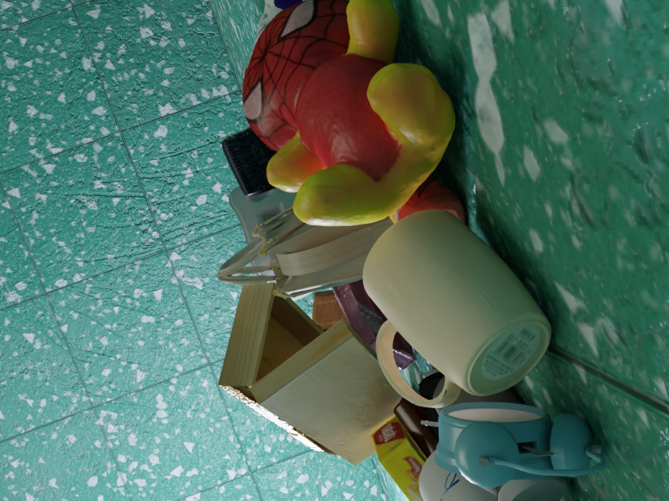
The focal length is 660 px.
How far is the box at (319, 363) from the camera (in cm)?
77.8
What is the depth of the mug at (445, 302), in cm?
42.2
